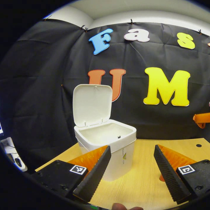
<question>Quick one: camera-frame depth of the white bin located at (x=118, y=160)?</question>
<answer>11.4 in</answer>
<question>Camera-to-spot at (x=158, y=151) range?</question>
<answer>4.0 in</answer>
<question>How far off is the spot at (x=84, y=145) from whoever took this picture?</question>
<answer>11.9 in</answer>
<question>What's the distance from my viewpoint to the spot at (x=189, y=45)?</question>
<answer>15.2 in</answer>
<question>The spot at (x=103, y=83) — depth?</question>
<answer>28.4 in</answer>
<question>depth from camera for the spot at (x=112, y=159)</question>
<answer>10.6 in</answer>
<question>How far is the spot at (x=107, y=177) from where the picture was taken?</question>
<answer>10.8 in</answer>
